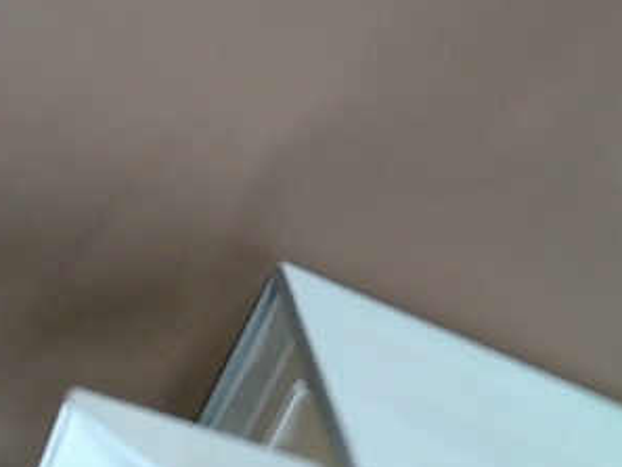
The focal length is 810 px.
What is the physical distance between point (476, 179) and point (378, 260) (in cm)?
8.7

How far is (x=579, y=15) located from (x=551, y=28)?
0.019 m

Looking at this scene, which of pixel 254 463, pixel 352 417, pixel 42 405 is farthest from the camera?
pixel 42 405

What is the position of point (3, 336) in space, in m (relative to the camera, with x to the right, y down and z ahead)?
(-0.208, 0.070, 0.535)

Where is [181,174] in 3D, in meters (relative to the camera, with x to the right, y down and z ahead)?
(-0.084, -0.038, 0.520)

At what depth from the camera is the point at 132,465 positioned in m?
0.313

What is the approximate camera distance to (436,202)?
1.837 ft

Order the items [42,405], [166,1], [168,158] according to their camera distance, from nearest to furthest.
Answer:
1. [166,1]
2. [168,158]
3. [42,405]

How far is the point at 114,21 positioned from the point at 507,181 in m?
0.282

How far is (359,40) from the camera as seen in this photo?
513 millimetres

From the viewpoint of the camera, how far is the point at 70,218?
0.516 m

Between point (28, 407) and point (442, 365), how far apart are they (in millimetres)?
285

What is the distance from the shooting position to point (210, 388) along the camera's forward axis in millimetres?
578

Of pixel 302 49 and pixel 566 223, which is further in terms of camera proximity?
pixel 566 223

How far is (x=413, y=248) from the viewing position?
0.568 meters

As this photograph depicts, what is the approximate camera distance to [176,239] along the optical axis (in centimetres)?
53.5

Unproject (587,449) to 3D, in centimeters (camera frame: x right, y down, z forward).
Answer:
(16.8, 13.2, 51.0)

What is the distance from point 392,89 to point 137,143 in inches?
6.61

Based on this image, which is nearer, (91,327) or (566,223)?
(91,327)

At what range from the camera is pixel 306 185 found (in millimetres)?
539

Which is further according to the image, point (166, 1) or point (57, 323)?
point (57, 323)

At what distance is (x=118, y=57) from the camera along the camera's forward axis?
48.8 centimetres

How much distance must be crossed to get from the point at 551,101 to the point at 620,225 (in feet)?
0.360
